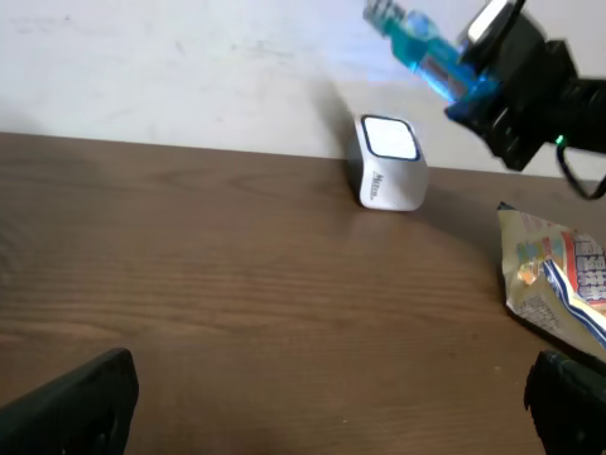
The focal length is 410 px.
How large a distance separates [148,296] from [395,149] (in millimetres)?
337

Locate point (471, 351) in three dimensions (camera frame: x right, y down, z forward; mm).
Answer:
(144, 106, 339)

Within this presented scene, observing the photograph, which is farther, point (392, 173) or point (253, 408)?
point (392, 173)

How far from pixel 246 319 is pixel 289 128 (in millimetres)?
349

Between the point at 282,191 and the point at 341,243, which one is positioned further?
the point at 282,191

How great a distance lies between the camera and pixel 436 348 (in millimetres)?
338

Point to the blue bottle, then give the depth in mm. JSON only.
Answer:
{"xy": [418, 37], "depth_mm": 379}

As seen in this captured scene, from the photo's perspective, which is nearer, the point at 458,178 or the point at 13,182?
the point at 13,182

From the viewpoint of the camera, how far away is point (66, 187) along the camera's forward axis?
1.518 ft

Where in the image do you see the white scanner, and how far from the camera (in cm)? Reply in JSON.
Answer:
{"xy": [390, 161], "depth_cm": 49.3}

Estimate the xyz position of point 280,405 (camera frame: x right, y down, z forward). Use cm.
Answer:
(-1.4, 11.9, 27.5)

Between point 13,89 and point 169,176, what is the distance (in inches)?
8.73

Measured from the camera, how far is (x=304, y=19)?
527 millimetres

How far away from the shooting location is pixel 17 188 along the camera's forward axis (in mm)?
446

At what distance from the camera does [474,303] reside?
15.50 inches

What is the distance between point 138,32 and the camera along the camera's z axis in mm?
509

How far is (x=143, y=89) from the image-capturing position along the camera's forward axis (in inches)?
21.57

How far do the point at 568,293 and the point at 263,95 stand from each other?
0.440 m

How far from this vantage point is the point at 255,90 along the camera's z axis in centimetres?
56.9

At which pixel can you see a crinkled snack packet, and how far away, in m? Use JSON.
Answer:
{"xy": [572, 285], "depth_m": 0.342}
